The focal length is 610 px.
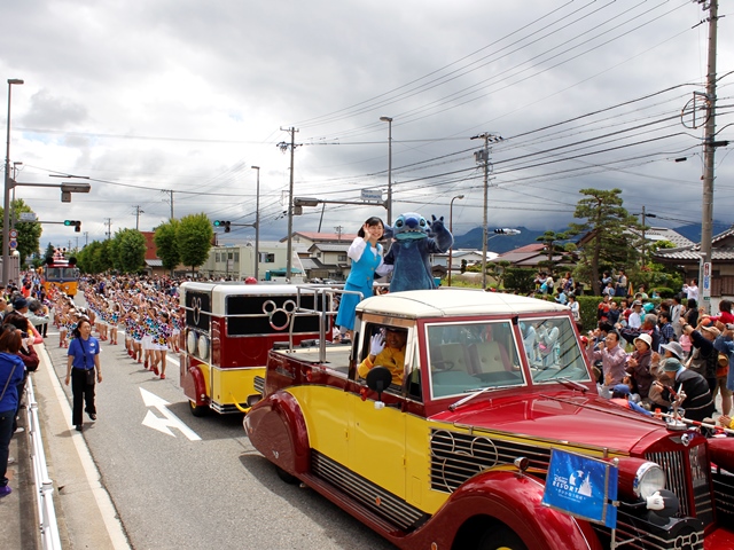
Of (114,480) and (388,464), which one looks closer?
(388,464)

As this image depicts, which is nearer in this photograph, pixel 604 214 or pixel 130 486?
pixel 130 486

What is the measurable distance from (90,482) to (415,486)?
432cm

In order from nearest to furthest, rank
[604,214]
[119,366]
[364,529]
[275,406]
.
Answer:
[364,529], [275,406], [119,366], [604,214]

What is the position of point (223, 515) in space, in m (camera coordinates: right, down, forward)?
(-1.43, 2.38, 6.01)

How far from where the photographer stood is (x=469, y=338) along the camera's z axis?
478 centimetres

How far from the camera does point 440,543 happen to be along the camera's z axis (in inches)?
160

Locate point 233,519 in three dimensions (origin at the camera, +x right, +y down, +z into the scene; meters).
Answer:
(-1.30, 2.38, 5.90)

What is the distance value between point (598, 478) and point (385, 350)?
235 centimetres

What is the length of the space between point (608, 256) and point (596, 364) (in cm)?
2225

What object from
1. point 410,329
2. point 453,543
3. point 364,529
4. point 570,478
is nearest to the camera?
point 570,478

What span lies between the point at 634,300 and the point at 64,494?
49.4ft

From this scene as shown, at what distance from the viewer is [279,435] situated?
6605mm

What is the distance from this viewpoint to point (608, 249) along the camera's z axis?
99.6 feet

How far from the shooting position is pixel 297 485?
688cm

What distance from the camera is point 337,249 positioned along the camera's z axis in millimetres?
76312

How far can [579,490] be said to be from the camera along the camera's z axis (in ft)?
10.3

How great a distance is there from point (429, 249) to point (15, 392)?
190 inches

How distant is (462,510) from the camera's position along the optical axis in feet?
12.6

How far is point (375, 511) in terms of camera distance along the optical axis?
5.11 meters

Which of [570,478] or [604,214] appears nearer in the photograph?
[570,478]

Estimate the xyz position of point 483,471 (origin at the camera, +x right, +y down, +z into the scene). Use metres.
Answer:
(0.76, 1.28, 3.94)

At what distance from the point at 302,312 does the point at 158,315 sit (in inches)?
410
